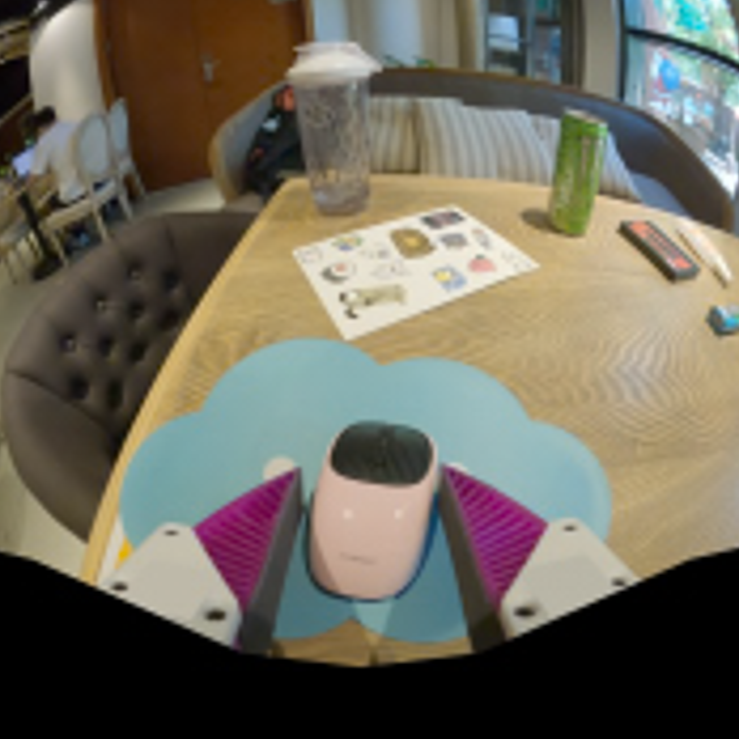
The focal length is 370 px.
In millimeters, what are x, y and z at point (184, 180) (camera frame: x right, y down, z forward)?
(-1612, -1602, 2628)

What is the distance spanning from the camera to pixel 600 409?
233mm

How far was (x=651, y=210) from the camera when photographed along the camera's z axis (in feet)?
1.457

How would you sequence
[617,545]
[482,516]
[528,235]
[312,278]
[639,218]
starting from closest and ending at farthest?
[482,516] → [617,545] → [312,278] → [528,235] → [639,218]

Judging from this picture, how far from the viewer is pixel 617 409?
9.08 inches

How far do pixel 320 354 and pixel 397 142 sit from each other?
3.479 ft

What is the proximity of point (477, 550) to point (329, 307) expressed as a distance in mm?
255

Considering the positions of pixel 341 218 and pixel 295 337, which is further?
pixel 341 218

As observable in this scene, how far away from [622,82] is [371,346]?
8.183ft

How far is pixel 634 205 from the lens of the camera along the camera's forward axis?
0.450 m

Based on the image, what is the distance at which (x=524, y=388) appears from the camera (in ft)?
0.827

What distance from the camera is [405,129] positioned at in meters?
1.051

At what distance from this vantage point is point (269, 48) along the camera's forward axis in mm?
1892

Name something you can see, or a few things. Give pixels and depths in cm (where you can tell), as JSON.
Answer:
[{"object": "printed sheet", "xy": [414, 265], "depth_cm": 35.1}, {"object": "grey chair", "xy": [108, 312], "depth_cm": 52.4}, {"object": "round wooden table", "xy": [609, 346], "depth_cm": 27.0}, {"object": "clear pitcher", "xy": [333, 121]}, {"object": "green bottle", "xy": [575, 172], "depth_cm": 32.1}, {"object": "light blue mouse mat", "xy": [363, 397], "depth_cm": 25.4}]

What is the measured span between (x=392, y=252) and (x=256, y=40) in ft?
9.337

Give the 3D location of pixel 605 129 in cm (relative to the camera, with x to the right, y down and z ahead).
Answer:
(26.3, -25.2, 27.7)

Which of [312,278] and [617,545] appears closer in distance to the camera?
[617,545]

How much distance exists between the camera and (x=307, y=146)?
1.172ft
